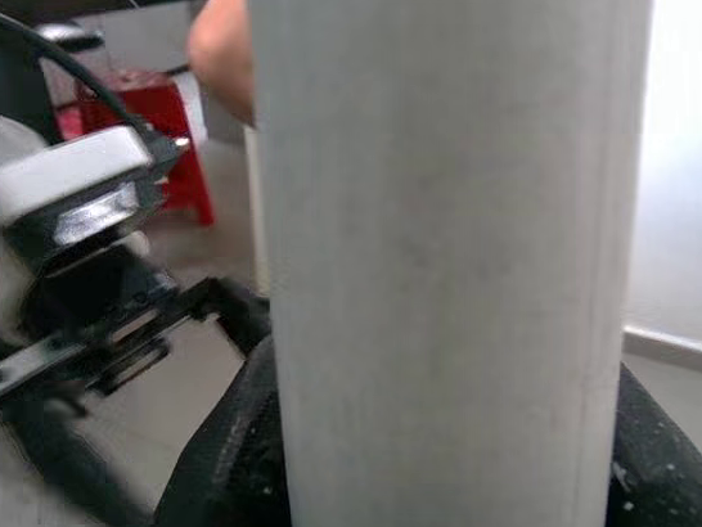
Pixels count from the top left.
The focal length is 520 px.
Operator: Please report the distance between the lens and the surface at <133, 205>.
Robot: About 162 millimetres.
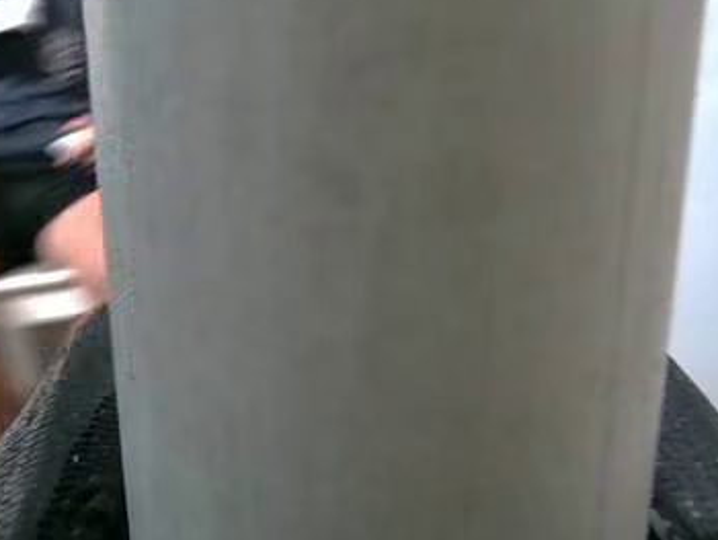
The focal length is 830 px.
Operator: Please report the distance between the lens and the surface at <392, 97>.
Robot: About 54 millimetres.
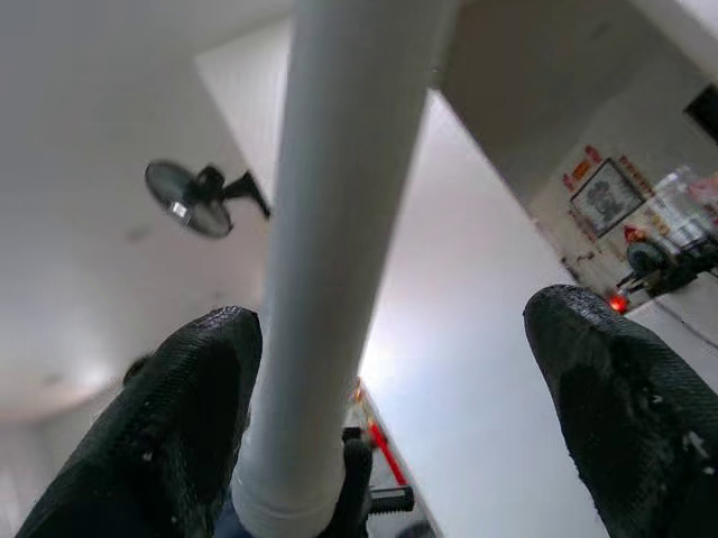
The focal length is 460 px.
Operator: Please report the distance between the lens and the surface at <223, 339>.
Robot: About 81 millimetres.
